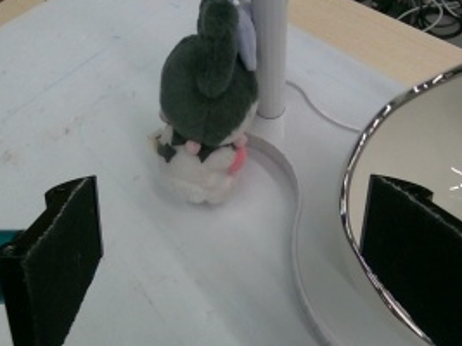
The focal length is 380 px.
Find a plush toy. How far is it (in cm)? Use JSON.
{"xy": [208, 96], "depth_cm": 18.2}
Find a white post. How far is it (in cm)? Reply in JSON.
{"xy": [274, 63], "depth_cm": 23.3}
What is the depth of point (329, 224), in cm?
22.3
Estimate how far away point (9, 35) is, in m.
0.406
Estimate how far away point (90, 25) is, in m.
0.386
